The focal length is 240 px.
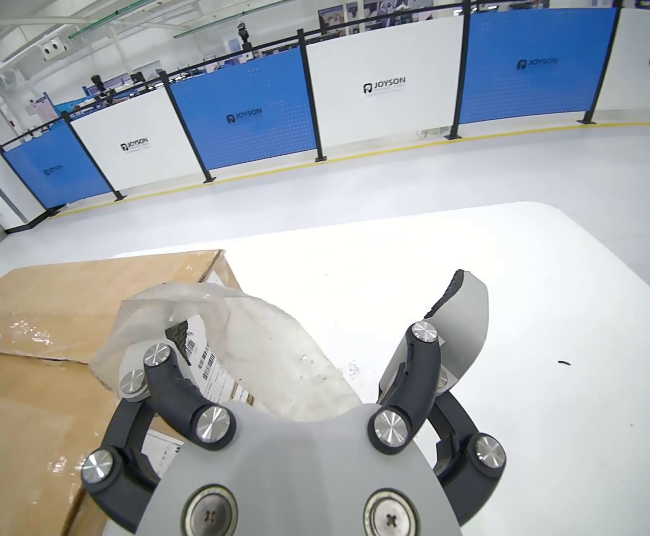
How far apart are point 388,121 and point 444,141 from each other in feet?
2.245

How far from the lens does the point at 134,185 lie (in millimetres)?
3137

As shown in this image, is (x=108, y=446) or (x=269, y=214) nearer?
(x=108, y=446)

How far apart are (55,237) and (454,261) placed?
151.18 inches

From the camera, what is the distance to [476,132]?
8.481 feet

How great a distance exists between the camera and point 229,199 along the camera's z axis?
2458mm

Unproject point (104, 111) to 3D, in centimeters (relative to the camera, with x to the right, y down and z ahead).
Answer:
(-238.4, -171.1, 256.1)

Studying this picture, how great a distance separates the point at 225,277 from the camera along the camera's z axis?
244 mm

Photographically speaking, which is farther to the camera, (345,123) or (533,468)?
(345,123)

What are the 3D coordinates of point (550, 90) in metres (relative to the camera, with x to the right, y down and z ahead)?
(2.353, -1.758, 2.204)

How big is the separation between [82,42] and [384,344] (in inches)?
229.27

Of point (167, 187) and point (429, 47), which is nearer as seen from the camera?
point (429, 47)

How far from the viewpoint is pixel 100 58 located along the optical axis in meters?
3.358

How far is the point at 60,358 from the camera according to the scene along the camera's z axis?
16.4cm

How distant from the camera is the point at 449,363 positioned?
83 millimetres

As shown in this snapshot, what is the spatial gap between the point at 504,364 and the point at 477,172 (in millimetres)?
2274

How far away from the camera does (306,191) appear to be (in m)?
2.284

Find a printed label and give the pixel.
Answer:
(213, 365)
